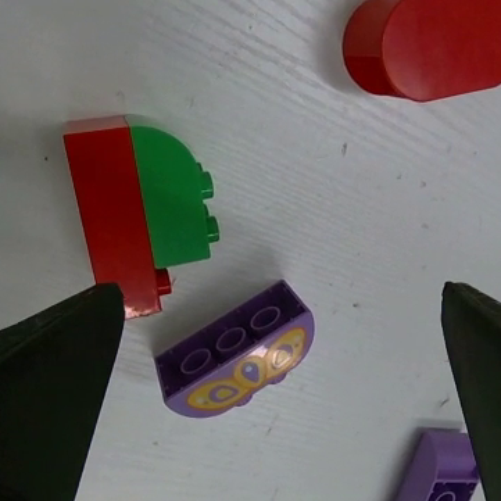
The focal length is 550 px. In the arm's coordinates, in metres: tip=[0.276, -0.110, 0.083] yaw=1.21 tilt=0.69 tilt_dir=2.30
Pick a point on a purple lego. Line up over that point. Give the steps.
Purple lego: at (247, 351)
Where the gripper would land: (217, 226)
Gap right in the picture ≈ 0.003 m
Gap up in the picture ≈ -0.041 m
Picture right, in the arm's axes = (cos(yaw), sin(yaw)) = (cos(1.21), sin(1.21)) = (0.353, 0.936)
Picture up, in the arm's axes = (-sin(yaw), cos(yaw)) = (-0.936, 0.353)
Move = gap right × picture right + gap up × picture up = 0.003 × (0.353, 0.936) + (-0.041) × (-0.936, 0.353) = (0.039, -0.012) m
Target = tip + move = (0.276, -0.110) + (0.039, -0.012) = (0.315, -0.122) m
Distance to move = √(0.039² + (-0.012)²) = 0.041 m
Already lined up (within 0.02 m)? 0.041 ≥ 0.02, so no
